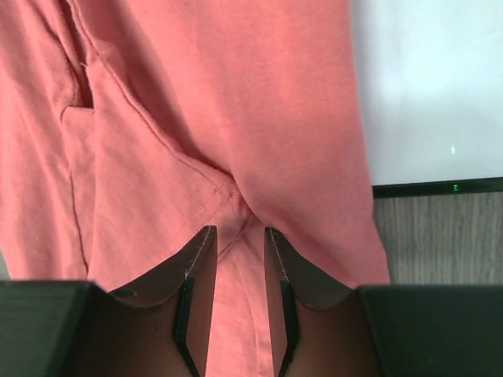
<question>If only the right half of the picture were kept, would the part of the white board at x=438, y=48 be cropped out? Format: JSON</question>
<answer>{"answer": "no"}</answer>
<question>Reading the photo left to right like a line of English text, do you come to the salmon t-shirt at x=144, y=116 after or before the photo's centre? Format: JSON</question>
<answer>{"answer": "before"}</answer>
